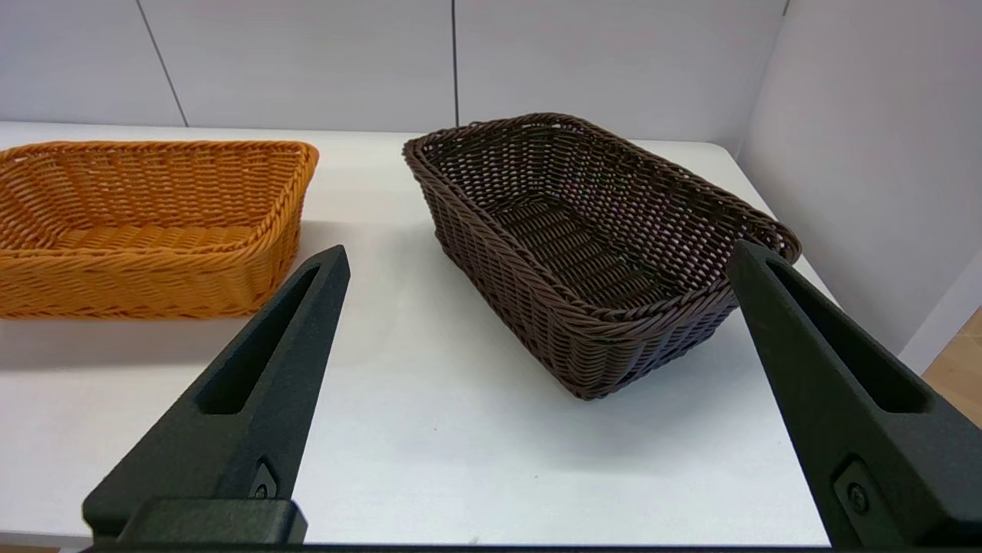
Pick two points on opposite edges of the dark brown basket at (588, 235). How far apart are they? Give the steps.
True span: about 19.0 cm
Edges: (488, 302), (654, 154)
Span in the image = sqrt((654 - 488)^2 + (302 - 154)^2) = 222 px
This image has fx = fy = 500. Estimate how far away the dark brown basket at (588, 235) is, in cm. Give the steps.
Distance = focal length * true span / span in the image = 500 * 19.0 / 222 = 42.8 cm
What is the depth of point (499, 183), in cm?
49.8
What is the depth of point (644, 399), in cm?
33.0
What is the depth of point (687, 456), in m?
0.297
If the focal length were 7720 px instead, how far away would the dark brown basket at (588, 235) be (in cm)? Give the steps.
Distance = focal length * true span / span in the image = 7720 * 19.0 / 222 = 660.7 cm
